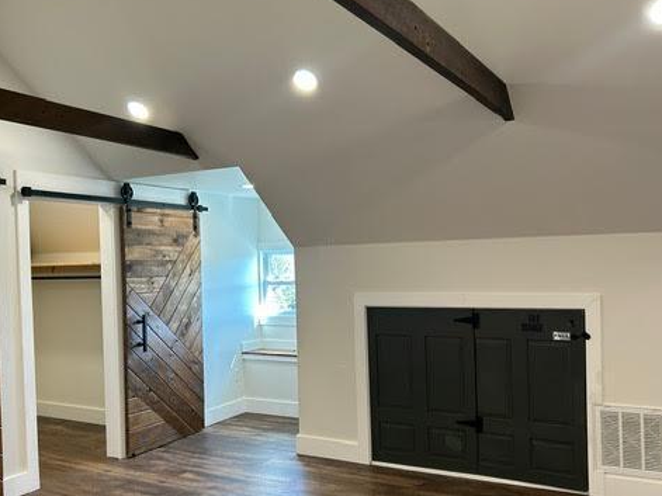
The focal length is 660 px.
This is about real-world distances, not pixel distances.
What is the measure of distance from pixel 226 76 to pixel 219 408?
3.54 m

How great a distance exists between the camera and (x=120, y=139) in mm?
4293

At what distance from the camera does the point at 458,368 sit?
4813 mm

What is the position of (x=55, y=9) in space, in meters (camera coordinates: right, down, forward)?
(-1.66, -1.44, 3.95)

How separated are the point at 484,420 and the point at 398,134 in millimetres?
2124

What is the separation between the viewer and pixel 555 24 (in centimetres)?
317

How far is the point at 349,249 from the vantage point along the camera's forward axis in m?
5.19

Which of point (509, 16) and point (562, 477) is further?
point (562, 477)

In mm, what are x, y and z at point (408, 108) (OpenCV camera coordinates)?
(440, -797, 3884)

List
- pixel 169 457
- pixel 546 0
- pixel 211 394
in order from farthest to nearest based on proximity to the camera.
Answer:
pixel 211 394 > pixel 169 457 > pixel 546 0

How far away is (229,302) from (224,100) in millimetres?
2821

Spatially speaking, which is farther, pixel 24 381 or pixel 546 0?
pixel 24 381

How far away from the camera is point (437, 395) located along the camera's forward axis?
4895mm

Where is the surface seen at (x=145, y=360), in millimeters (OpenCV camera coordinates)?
(-1543, 935, 5416)

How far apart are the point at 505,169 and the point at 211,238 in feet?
10.5

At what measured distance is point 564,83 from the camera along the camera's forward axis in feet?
11.4

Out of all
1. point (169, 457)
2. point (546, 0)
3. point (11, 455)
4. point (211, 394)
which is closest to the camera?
point (546, 0)

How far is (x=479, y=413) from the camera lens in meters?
4.74

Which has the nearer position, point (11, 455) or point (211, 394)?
point (11, 455)

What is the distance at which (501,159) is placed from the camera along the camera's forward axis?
406 cm

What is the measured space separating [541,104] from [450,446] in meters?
2.51

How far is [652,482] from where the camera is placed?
165 inches

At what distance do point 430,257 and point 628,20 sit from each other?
7.30ft
